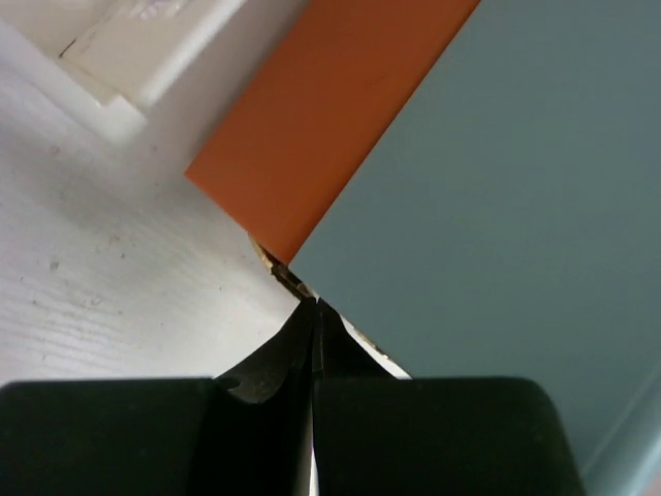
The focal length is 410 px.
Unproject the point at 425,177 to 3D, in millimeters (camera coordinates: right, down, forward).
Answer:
(20, -16, 88)

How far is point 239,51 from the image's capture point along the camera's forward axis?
0.145 meters

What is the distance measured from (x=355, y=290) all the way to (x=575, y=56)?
0.211 feet

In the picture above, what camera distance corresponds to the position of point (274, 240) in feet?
0.339

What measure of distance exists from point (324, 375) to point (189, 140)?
0.351ft

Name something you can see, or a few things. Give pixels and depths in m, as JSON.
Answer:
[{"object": "teal-topped box", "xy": [496, 186], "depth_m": 0.080}, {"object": "white slotted file rack", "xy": [134, 41], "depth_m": 0.059}]

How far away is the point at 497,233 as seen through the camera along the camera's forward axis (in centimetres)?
7.8

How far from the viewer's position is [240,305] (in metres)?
0.194

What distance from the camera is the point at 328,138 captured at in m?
0.105

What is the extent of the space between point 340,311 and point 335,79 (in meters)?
0.066

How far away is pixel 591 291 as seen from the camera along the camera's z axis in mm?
68

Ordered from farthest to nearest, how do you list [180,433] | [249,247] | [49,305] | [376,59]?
[249,247] → [49,305] → [376,59] → [180,433]

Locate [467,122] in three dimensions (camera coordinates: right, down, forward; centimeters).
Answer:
(2.9, -2.7, 8.7)

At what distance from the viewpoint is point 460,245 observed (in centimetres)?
8.0

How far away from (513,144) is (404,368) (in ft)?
0.162

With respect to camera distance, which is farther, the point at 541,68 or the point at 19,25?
the point at 19,25

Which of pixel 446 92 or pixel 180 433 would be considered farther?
pixel 446 92

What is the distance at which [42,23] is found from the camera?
0.364 ft
